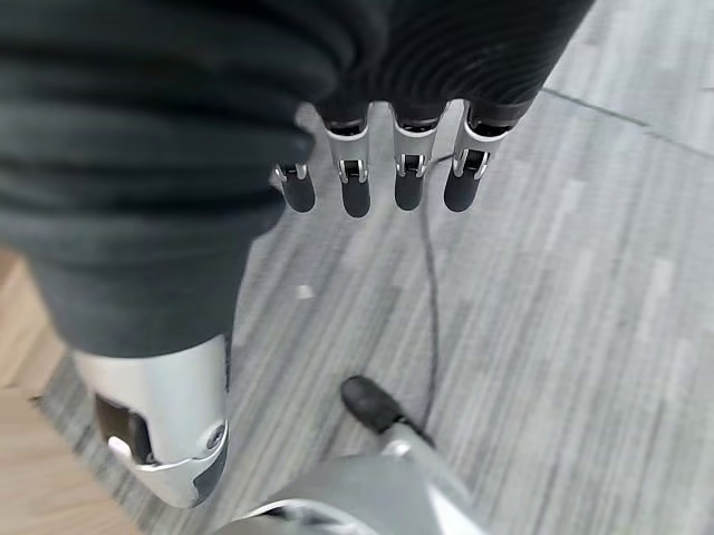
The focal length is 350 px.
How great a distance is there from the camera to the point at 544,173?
68.3 cm

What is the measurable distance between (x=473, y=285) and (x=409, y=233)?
0.15 meters

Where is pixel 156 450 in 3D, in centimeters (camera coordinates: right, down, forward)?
(-4.5, 4.1, 8.5)

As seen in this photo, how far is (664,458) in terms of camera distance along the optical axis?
567 millimetres

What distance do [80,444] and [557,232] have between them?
0.89 m

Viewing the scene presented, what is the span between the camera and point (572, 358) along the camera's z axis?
0.60 meters

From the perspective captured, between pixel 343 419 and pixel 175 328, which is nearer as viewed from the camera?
pixel 175 328

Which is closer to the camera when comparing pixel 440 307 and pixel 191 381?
pixel 191 381

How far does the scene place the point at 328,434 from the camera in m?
0.58

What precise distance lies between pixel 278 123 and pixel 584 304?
717 mm

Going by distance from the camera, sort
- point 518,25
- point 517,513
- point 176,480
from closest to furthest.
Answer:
point 518,25 < point 176,480 < point 517,513

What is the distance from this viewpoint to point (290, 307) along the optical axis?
2.078ft

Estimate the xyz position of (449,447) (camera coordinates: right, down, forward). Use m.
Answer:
(0.176, 0.268, 0.573)

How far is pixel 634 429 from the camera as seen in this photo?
1.896 feet

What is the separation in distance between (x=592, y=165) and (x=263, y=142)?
82.7 centimetres

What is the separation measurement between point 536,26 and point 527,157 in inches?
29.19

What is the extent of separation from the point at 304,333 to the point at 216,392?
0.54 metres

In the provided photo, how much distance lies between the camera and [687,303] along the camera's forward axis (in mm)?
626

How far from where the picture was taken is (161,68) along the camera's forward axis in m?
0.04

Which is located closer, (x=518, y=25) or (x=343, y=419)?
(x=518, y=25)

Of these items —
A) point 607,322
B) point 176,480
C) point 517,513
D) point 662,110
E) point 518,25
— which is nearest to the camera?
point 518,25

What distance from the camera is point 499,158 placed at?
69.3cm

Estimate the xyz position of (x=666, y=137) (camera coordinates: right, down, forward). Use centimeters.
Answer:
(65.1, -29.4, 69.3)
